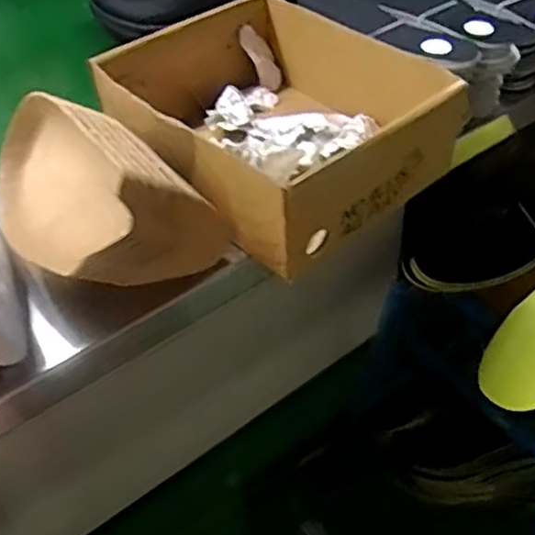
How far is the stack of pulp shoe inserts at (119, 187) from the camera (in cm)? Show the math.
Endpoints: (0, 154), (230, 246)
Physical size ≈ 19.6 cm
Size in the image = √((230 - 0)² + (246 - 154)²) = 248 px
Focal length ≈ 670 px
Distance = focal length × physical size / size in the image = 670 × 19.6 / 248 = 53.0 cm
